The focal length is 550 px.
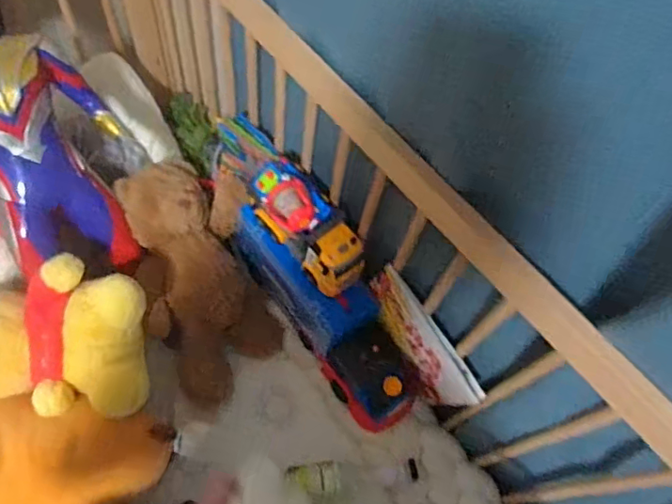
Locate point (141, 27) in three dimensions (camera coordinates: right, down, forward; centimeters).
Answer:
(-36.5, -42.0, 101.0)

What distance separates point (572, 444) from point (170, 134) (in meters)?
0.82

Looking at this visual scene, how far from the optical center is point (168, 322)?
86.0 centimetres

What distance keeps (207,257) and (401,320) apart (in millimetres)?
326

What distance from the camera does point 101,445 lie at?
692 millimetres

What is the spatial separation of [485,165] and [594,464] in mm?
404

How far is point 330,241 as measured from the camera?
2.451 feet

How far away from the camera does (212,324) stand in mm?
899

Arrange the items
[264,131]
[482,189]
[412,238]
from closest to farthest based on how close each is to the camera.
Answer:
1. [482,189]
2. [412,238]
3. [264,131]

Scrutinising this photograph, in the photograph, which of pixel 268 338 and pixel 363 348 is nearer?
pixel 363 348

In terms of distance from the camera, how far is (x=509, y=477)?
0.84 metres

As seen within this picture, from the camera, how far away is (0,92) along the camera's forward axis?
0.68 m

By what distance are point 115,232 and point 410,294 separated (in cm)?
44.8

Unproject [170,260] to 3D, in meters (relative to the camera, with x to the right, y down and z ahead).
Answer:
(-0.259, 0.014, 0.844)

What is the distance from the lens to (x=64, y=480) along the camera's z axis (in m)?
0.67

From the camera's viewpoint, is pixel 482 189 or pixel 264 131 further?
pixel 264 131

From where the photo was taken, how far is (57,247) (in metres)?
0.78

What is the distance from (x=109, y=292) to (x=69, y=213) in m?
0.16

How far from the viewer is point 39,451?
0.67 m

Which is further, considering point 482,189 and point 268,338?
point 268,338

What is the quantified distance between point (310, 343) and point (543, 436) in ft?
1.24

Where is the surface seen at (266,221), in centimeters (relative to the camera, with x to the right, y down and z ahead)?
(-10.7, -4.7, 83.4)

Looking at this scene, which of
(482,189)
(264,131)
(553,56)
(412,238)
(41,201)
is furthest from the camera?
(264,131)
